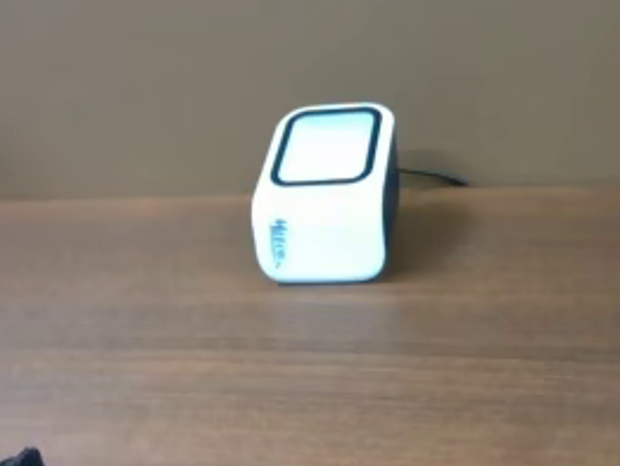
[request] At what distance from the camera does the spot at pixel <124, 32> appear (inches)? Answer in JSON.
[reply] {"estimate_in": 26.1}
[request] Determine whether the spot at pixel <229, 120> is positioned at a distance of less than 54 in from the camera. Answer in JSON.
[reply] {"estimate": true}
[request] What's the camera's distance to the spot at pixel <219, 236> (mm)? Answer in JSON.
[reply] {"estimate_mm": 627}
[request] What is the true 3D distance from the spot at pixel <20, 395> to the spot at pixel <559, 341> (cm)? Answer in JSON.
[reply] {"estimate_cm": 31.2}
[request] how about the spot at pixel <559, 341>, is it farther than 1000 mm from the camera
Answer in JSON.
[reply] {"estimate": false}
